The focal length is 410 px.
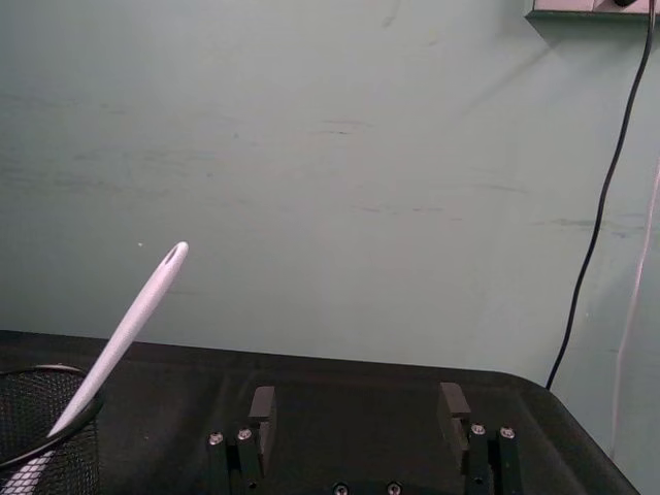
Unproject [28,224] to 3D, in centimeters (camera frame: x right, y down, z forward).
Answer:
(-57.4, -4.6, 76.7)

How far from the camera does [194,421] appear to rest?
0.36 metres

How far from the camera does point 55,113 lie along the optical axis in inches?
28.24

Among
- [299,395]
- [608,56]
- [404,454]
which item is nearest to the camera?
[404,454]

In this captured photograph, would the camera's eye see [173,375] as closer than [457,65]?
Yes

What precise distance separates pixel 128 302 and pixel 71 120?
35.2cm

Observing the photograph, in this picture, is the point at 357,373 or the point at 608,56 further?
the point at 608,56

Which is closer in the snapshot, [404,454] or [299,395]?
[404,454]

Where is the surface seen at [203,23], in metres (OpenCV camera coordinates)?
(-0.211, -0.378, 0.676)

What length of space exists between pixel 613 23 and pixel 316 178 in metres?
0.55

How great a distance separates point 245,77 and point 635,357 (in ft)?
3.04

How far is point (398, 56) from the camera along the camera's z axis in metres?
0.68

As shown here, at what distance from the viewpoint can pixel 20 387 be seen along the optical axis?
0.767 ft

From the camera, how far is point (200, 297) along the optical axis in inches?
31.21

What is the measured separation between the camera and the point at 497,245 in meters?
0.76

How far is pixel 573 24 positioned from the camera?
66.5 centimetres

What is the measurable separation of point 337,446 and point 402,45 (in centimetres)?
61.9

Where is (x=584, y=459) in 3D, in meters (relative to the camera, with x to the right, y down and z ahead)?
(0.218, 0.181, 0.345)

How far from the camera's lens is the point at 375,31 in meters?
0.67

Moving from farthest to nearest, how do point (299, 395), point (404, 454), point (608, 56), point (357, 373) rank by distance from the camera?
point (608, 56)
point (357, 373)
point (299, 395)
point (404, 454)

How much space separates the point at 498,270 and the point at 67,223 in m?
0.82

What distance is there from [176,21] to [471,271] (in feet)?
2.25

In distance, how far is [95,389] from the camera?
22.0cm
